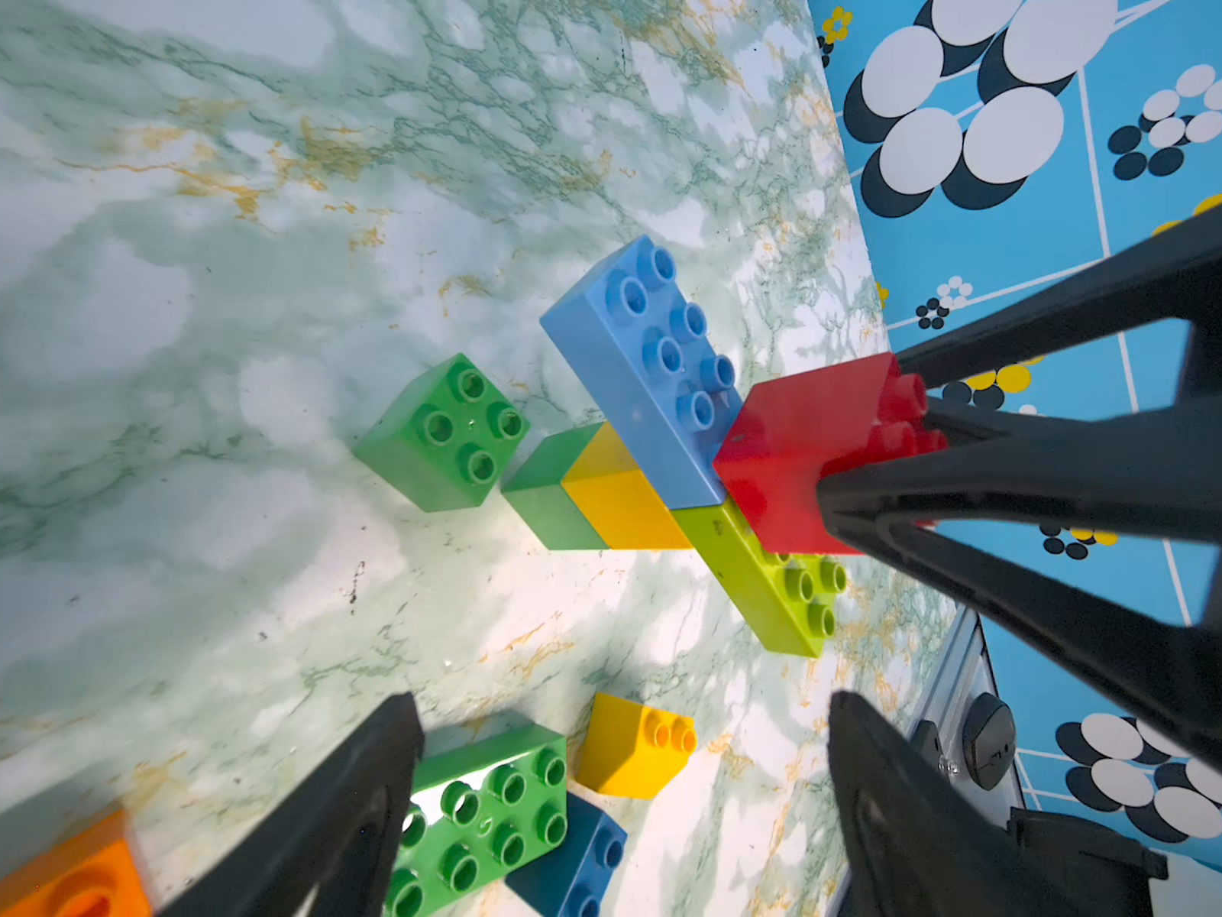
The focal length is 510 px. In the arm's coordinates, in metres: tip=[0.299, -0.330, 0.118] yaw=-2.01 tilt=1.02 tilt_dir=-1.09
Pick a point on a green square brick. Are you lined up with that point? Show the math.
Green square brick: at (536, 494)
Spot straight below the gripper: (392, 666)
Error right in the picture: about 0.036 m
Error up in the picture: about 0.052 m
Picture right, in the arm's axes = (cos(yaw), sin(yaw)) = (cos(-2.01), sin(-2.01)) = (-0.425, -0.905)
Picture up, in the arm's axes = (-sin(yaw), cos(yaw)) = (0.905, -0.425)
Move = error right * picture right + error up * picture up = 0.036 * (-0.425, -0.905) + 0.052 * (0.905, -0.425) = (0.032, -0.055) m
Target = tip + move = (0.299, -0.330) + (0.032, -0.055) = (0.331, -0.385) m
Distance to move = sqrt(0.032^2 + (-0.055)^2) = 0.064 m
Lined up (within 0.02 m)? 0.064 >= 0.02, so no
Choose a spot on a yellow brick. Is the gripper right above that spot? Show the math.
Yellow brick: at (643, 740)
Spot straight below the gripper: (392, 666)
Error right in the picture: about 0.086 m
Error up in the picture: about -0.029 m
Picture right, in the arm's axes = (cos(yaw), sin(yaw)) = (cos(-2.01), sin(-2.01)) = (-0.425, -0.905)
Picture up, in the arm's axes = (-sin(yaw), cos(yaw)) = (0.905, -0.425)
Move = error right * picture right + error up * picture up = 0.086 * (-0.425, -0.905) + (-0.029) * (0.905, -0.425) = (-0.063, -0.066) m
Target = tip + move = (0.299, -0.330) + (-0.063, -0.066) = (0.236, -0.396) m
Distance to move = sqrt((-0.063)^2 + (-0.066)^2) = 0.091 m
Lined up (within 0.02 m)? 0.091 >= 0.02, so no
